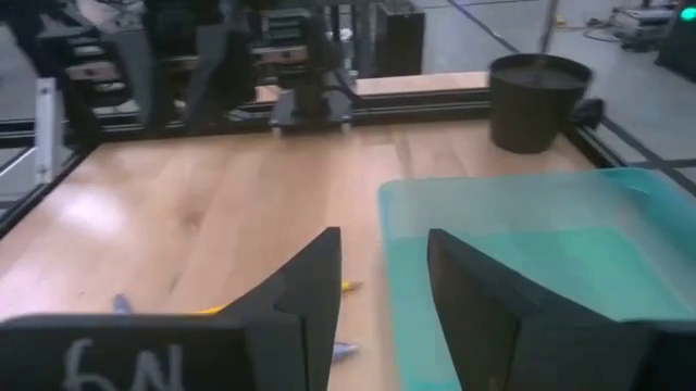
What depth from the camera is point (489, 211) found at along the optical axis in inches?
13.87

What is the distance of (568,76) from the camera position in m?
0.43

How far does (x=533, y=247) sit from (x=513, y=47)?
3316mm

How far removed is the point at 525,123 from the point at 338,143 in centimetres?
25.0

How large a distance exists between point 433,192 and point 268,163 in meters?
0.25

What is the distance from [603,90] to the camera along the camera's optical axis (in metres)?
2.46

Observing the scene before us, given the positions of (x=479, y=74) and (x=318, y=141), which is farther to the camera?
(x=479, y=74)

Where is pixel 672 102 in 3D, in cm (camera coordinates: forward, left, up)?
(226.7, -210.3, 59.8)

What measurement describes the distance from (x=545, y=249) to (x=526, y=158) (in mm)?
165

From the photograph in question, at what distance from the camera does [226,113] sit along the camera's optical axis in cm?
25.1

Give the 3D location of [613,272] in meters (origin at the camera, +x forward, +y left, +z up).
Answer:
(0.317, -0.242, -0.070)

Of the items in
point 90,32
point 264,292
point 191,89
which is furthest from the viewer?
point 90,32

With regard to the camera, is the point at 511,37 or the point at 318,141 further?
the point at 511,37

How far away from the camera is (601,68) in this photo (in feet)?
9.06

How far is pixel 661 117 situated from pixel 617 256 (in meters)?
2.51

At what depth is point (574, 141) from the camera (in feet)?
1.57

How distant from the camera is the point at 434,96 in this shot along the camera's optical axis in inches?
22.59

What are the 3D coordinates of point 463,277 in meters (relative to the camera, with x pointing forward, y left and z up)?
(0.078, -0.026, -0.018)

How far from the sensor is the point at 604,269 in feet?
1.05

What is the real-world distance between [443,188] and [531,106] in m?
0.19

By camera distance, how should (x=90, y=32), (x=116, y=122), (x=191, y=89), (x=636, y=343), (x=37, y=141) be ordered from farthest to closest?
(x=116, y=122) > (x=37, y=141) > (x=90, y=32) > (x=191, y=89) > (x=636, y=343)

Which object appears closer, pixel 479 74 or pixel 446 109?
pixel 446 109

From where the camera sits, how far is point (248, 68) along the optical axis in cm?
25.1
